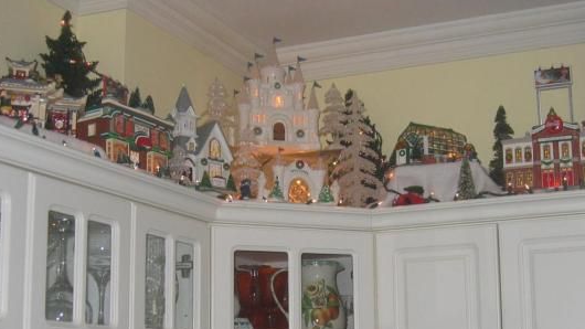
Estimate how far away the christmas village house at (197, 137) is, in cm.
267.6
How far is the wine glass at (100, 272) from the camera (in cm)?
211.7
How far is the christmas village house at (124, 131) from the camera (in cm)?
240.4
